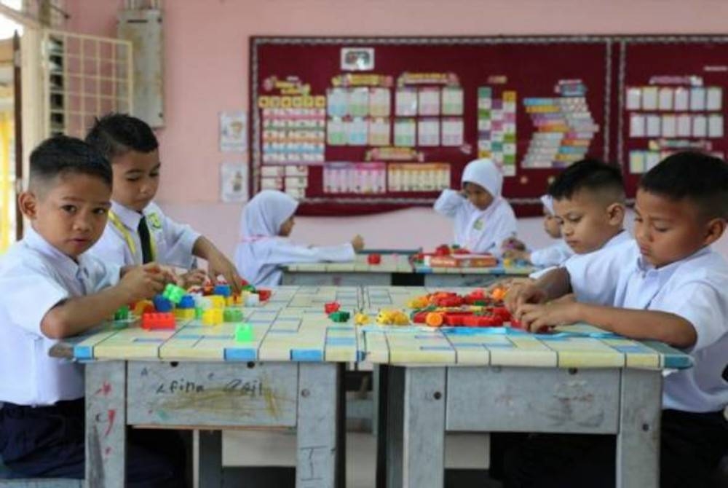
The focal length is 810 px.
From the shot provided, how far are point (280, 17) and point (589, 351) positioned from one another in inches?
204

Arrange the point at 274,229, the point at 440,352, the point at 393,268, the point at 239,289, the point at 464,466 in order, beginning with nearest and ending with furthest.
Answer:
the point at 440,352 → the point at 239,289 → the point at 464,466 → the point at 393,268 → the point at 274,229

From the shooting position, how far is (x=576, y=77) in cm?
625

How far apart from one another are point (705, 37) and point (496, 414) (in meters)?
5.55

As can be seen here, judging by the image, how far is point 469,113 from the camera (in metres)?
6.29

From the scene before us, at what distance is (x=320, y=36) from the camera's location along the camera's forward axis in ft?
20.4

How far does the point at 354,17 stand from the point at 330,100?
0.66 meters

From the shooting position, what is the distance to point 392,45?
6230mm

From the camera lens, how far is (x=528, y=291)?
2.04 meters

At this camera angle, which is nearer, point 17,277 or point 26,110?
point 17,277

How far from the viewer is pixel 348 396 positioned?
4148mm

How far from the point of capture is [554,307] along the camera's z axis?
5.92 ft

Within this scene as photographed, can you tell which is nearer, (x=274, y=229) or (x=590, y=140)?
(x=274, y=229)

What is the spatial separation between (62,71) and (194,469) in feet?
12.0

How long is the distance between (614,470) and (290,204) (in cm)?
328

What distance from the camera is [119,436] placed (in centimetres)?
158

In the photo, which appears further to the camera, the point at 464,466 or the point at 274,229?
the point at 274,229

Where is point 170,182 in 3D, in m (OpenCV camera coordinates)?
(-1.49, -0.48, 6.29)

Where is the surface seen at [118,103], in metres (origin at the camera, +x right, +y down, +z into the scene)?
(-1.85, -1.06, 6.13)

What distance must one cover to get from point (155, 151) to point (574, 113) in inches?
170

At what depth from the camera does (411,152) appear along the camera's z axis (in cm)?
629

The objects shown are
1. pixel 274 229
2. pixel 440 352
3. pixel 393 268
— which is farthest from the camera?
pixel 274 229

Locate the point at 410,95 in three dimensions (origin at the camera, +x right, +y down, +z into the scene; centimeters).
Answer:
(36, -114, 628)
